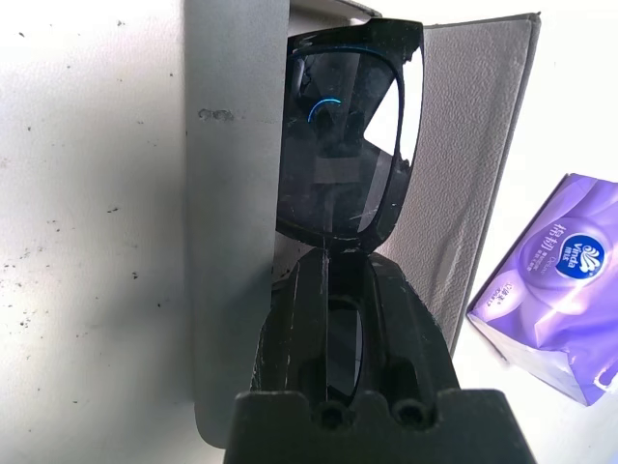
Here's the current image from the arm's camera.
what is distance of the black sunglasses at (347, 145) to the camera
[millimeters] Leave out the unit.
110
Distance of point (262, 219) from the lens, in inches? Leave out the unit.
4.3
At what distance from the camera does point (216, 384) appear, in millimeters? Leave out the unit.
128
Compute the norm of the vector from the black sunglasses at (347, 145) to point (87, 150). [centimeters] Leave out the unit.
7.2
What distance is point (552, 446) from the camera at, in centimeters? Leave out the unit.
49.3
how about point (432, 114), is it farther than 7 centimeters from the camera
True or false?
true
